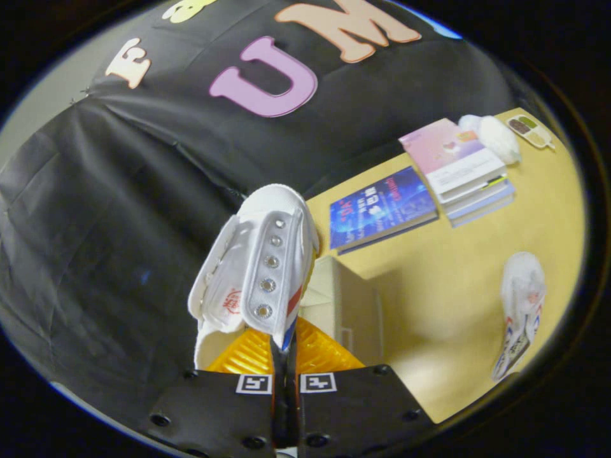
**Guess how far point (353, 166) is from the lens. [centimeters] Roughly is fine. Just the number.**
78

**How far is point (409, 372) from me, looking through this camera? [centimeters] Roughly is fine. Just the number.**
23

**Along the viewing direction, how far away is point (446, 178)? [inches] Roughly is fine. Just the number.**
12

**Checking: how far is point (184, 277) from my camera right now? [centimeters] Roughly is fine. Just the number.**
61

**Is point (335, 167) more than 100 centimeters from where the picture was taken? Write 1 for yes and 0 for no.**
0

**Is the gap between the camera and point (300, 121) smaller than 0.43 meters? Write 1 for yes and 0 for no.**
0

